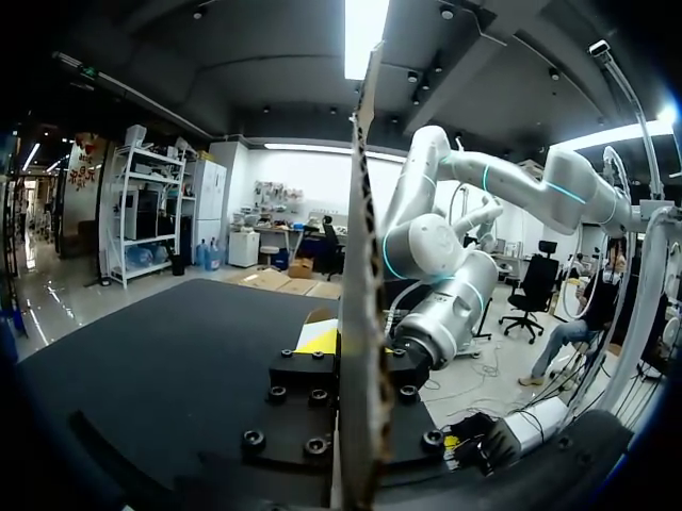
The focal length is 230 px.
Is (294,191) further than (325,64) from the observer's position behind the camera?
Yes

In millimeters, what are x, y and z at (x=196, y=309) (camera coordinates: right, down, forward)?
(-382, 155, 483)

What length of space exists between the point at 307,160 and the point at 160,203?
3.289 metres

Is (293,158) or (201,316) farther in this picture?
(293,158)

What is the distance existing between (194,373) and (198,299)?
0.334 metres

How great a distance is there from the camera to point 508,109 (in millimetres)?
2437

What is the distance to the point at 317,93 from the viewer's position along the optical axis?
3.388m

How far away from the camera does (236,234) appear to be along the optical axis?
3637 mm

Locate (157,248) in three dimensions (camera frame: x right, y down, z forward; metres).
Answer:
(-2.703, -0.018, 2.454)

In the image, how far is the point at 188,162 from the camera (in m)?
3.143

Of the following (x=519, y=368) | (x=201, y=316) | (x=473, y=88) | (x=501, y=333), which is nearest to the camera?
(x=201, y=316)

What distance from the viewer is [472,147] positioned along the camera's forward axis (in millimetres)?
4266

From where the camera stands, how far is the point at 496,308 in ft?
9.725

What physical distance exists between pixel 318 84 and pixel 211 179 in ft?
8.468

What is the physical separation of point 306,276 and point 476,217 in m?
2.935

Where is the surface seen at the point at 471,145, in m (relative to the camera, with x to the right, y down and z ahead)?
(3.017, -2.460, 4.255)

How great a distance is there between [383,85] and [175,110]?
142.96 inches

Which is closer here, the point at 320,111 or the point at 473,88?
the point at 473,88

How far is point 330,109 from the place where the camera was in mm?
4030

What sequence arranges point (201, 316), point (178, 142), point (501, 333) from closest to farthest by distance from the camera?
point (201, 316)
point (501, 333)
point (178, 142)

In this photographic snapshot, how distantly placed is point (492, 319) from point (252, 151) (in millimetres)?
5863

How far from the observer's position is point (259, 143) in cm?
454.5

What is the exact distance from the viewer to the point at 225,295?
2.025 ft
